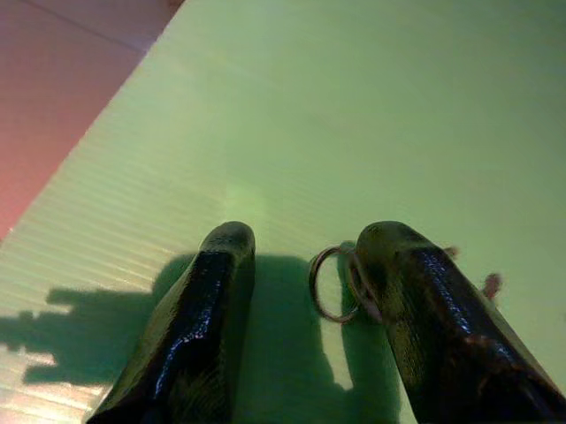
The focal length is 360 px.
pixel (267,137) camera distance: 5.2in
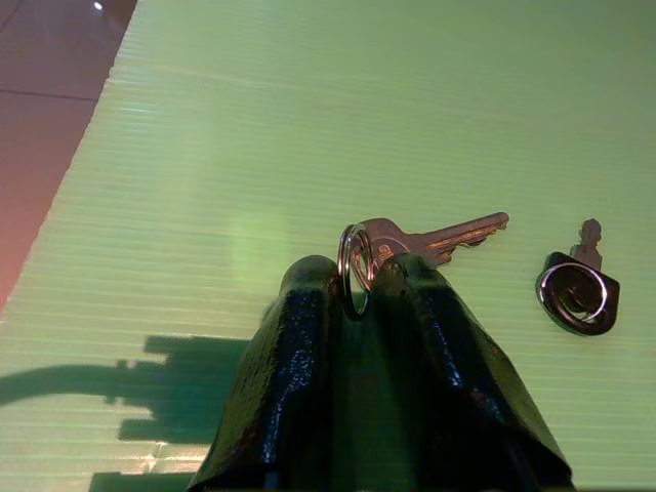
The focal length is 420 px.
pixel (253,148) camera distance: 4.8in
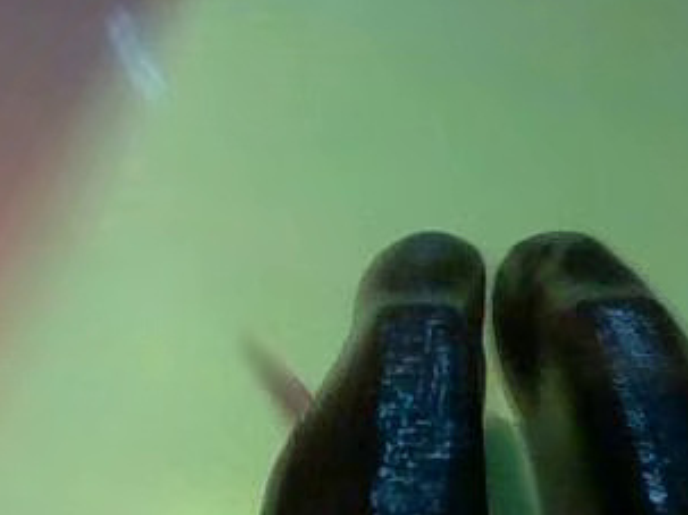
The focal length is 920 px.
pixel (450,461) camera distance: 2.5in
